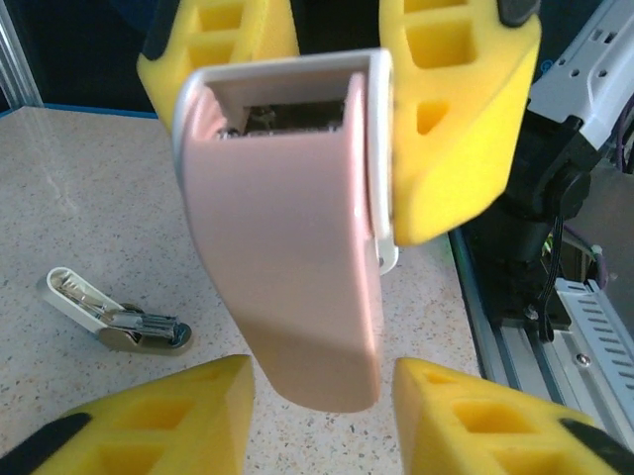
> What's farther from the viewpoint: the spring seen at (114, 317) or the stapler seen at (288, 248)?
The spring is further away.
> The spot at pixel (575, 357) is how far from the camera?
Maybe 0.314 m.
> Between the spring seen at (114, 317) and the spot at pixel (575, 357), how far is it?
Around 0.369 m, point to point.
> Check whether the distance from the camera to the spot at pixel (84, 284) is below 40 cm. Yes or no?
Yes
